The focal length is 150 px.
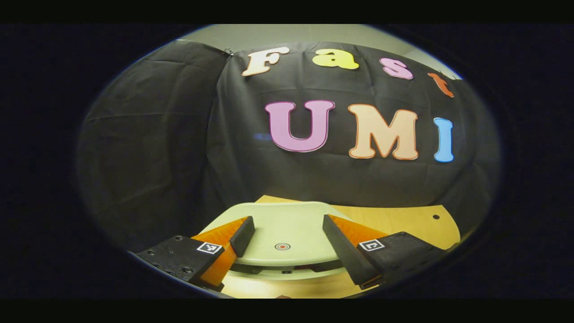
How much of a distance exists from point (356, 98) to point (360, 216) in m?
0.63

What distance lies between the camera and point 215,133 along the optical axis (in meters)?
0.73

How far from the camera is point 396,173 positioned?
20.40 inches

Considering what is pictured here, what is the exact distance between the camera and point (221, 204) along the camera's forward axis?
34.12 inches

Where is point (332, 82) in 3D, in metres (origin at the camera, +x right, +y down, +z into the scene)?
(0.211, -0.421, 0.526)

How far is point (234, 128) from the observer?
72.4cm

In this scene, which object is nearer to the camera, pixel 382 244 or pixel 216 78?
pixel 382 244

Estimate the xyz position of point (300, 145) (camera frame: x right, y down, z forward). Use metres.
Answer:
(0.060, -0.090, 0.635)

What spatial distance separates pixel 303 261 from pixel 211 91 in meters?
0.92

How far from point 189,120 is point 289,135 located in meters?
0.51

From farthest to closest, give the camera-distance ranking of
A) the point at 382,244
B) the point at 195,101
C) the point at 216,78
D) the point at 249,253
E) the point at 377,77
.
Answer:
the point at 216,78 > the point at 195,101 > the point at 377,77 > the point at 249,253 > the point at 382,244

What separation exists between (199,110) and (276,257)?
0.79 metres

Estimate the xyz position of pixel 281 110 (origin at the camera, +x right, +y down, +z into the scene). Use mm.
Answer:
(-24, -277, 611)

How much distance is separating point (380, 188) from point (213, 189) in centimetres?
94.9

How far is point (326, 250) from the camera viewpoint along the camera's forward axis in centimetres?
10.4

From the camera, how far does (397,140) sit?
477 millimetres

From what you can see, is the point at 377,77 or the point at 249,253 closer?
the point at 249,253

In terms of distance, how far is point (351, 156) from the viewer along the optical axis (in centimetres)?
57.6

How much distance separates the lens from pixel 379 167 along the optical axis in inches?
21.43

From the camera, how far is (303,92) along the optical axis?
569 mm

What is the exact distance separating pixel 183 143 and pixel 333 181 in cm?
75.6

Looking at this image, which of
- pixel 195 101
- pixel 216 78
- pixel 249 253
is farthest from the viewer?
pixel 216 78

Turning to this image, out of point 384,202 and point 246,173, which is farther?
point 246,173
